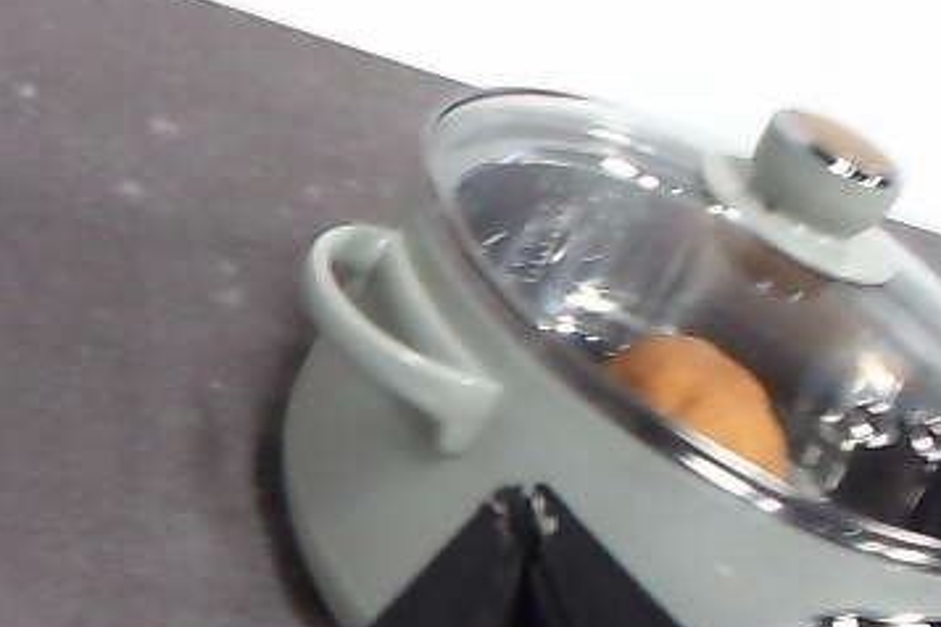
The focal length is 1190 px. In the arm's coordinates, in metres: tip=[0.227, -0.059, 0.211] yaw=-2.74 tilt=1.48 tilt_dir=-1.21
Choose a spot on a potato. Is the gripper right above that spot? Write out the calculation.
Potato: at (702, 396)
Where the gripper would land: below the picture
Gap right in the picture ≈ 0.104 m
Gap up in the picture ≈ 0.223 m
Picture right, in the arm's axes = (cos(yaw), sin(yaw)) = (cos(-2.74), sin(-2.74)) = (-0.920, -0.391)
Picture up, in the arm's axes = (-sin(yaw), cos(yaw)) = (0.391, -0.920)
Move = gap right * picture right + gap up * picture up = 0.104 * (-0.920, -0.391) + 0.223 * (0.391, -0.920) = (-0.008, -0.246) m
Goal = tip + move = (0.227, -0.059) + (-0.008, -0.246) = (0.219, -0.305) m
Length of the move = sqrt((-0.008)^2 + (-0.246)^2) = 0.246 m
Lined up (within 0.02 m)? 0.246 >= 0.02, so no
